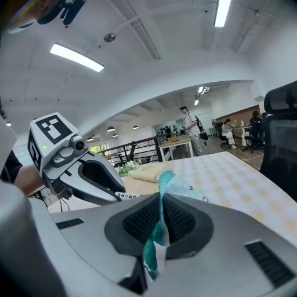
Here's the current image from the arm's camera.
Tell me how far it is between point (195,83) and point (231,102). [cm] About 271.3 cm.
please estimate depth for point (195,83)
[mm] About 1954 mm from the camera.
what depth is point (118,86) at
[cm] Estimated at 283.6 cm.
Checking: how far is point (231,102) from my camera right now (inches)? Roughly 108.6 in.
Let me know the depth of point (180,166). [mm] Around 581 mm.
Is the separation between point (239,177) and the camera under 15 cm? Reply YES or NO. NO.
